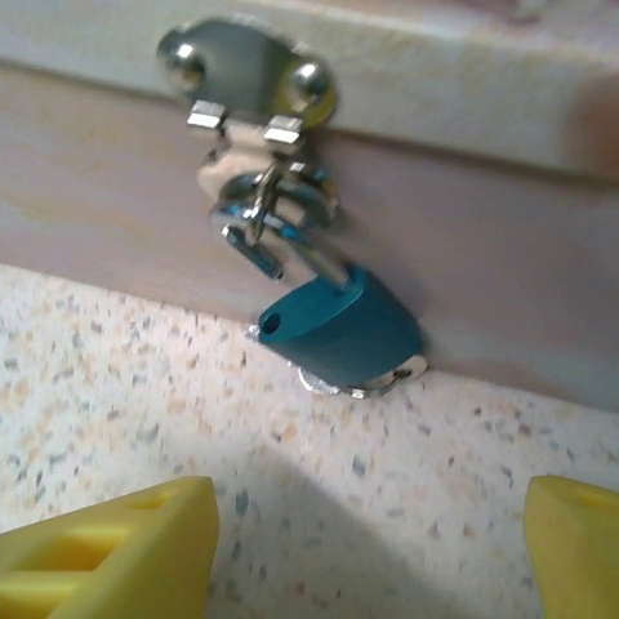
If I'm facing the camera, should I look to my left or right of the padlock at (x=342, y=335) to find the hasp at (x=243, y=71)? right
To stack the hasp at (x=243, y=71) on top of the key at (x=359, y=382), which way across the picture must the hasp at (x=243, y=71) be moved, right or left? right
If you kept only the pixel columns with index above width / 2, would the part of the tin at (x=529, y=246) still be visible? yes
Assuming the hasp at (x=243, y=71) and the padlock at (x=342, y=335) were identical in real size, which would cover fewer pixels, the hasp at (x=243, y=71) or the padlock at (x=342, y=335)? the padlock
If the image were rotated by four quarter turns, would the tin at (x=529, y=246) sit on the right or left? right
